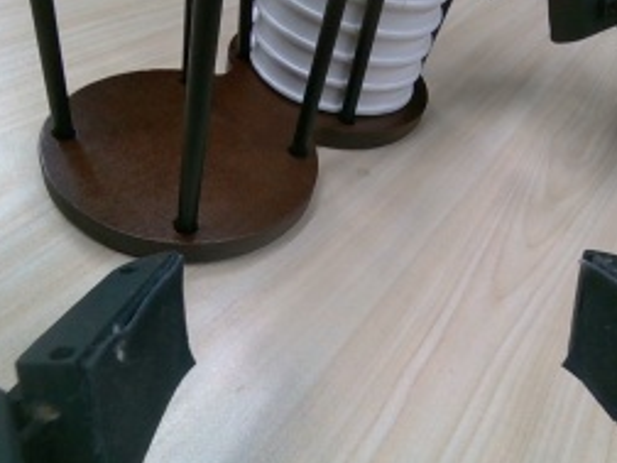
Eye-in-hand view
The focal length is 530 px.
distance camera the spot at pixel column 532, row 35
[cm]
The spot at pixel column 532, row 35 sits about 40.3 cm away.

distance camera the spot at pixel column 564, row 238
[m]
I'd estimate 0.248 m.

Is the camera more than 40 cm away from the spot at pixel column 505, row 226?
no

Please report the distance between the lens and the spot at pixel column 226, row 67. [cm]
27.9 cm from the camera.

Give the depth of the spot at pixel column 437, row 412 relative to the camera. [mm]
173 mm or so.

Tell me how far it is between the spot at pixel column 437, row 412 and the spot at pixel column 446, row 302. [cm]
Around 4.7 cm, point to point.

